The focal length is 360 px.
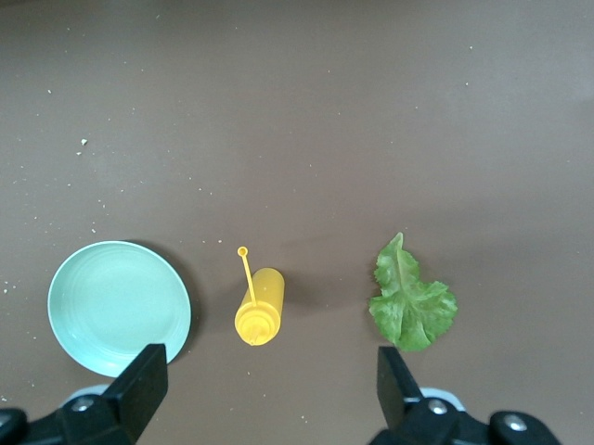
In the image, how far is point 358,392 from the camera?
0.53 m

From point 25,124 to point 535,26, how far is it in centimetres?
68.8

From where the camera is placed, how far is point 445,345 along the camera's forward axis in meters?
0.52

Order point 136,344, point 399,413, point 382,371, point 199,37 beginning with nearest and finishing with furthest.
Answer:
1. point 399,413
2. point 382,371
3. point 199,37
4. point 136,344

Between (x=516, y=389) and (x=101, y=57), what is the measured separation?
753mm

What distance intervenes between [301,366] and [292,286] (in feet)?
0.41

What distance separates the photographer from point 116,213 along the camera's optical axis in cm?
49.7

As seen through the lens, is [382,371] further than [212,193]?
No

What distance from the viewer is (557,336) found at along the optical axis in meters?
0.52

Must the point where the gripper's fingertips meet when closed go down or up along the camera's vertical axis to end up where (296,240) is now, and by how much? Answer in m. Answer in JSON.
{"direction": "up", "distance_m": 0.037}

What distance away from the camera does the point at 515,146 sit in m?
0.48

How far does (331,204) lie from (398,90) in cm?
17.4

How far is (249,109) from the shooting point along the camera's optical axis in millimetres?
477

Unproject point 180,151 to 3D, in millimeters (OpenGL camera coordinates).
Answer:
(-161, 98, -485)

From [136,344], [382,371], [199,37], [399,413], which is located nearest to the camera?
[399,413]

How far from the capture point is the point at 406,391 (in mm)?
114

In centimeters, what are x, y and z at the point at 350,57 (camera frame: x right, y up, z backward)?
(6.7, 21.8, -46.7)

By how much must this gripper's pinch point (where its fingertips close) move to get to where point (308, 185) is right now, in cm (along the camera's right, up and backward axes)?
(2.3, 11.2, -32.7)

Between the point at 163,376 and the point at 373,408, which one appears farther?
the point at 373,408

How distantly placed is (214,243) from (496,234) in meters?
0.39

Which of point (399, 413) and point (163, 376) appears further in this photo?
point (163, 376)

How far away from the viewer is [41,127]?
0.48 meters

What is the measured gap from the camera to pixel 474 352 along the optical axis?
525 millimetres

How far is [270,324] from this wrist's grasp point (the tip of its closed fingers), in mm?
201

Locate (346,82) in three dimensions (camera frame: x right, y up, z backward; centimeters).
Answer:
(6.2, 18.6, -47.2)

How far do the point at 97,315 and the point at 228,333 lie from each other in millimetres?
189

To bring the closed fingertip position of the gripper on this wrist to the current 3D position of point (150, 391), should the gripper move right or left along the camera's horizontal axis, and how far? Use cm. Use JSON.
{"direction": "left", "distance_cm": 4.5}
